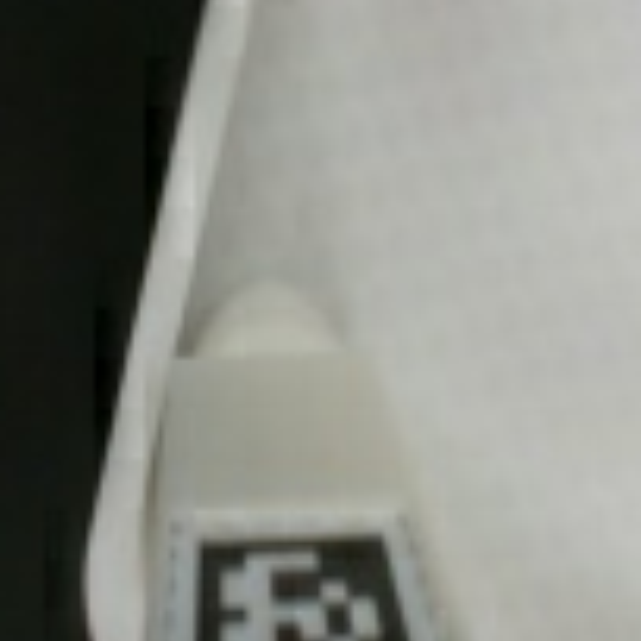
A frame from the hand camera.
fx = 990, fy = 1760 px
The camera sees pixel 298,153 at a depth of 18 cm.
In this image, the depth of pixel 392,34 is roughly 18 cm.
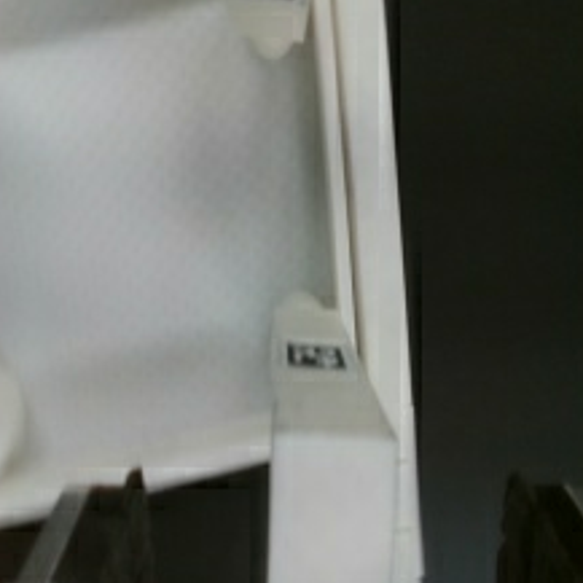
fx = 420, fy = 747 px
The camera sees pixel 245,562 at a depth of 24 cm.
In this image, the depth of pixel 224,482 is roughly 24 cm.
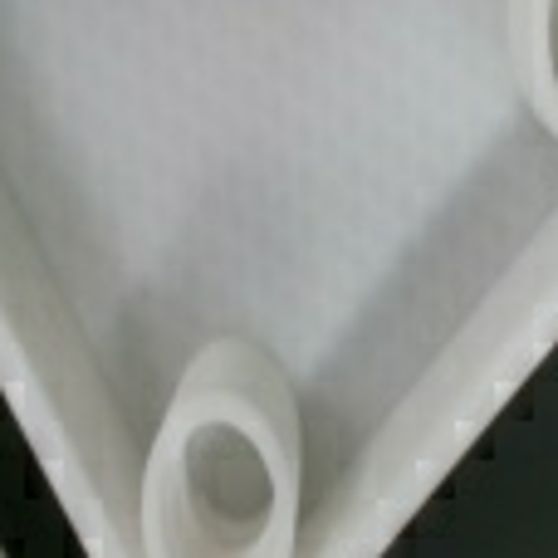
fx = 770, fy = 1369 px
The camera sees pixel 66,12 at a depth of 19 cm.
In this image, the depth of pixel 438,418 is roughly 17 cm.
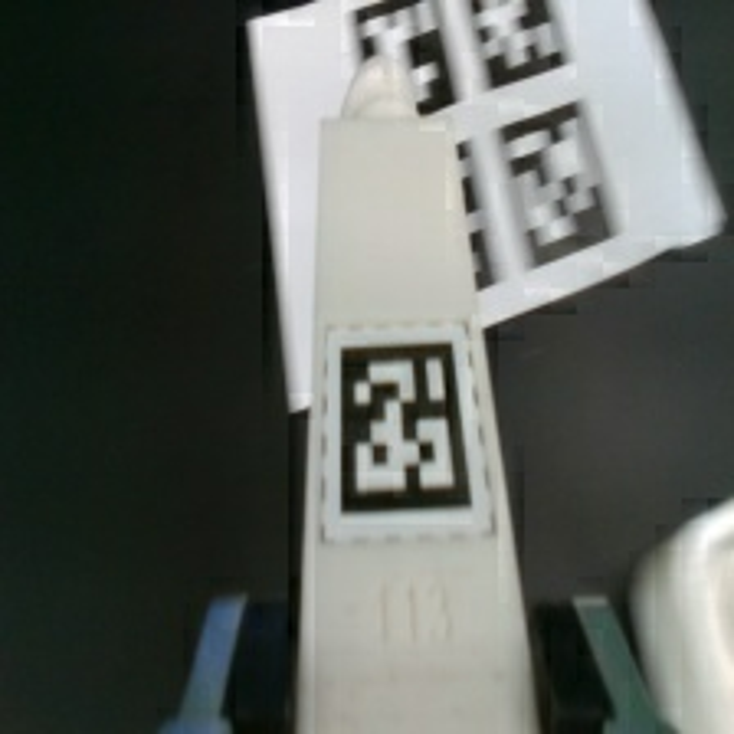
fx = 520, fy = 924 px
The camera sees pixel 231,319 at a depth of 23 cm.
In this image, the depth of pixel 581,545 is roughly 22 cm.
